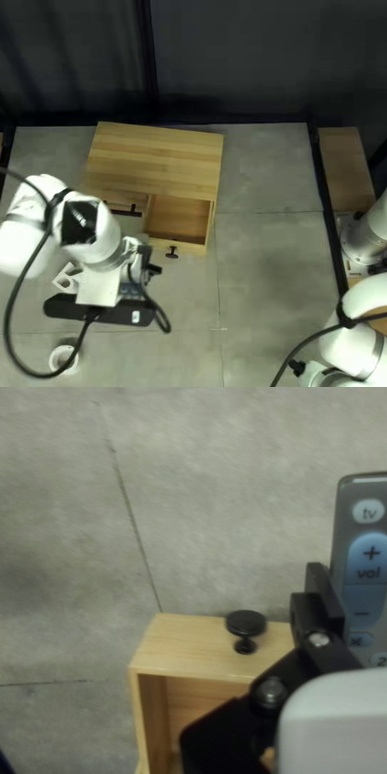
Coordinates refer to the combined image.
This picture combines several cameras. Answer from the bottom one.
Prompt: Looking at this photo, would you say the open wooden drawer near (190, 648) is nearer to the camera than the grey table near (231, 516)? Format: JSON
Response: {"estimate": true}

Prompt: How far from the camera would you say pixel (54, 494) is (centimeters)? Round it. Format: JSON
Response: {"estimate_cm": 39}

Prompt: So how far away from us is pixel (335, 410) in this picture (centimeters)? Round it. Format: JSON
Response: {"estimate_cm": 30}

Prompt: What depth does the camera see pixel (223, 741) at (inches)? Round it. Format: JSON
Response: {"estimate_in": 4}

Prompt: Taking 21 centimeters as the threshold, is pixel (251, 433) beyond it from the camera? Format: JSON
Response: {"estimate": true}

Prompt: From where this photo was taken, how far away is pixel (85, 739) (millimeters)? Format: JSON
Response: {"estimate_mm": 594}

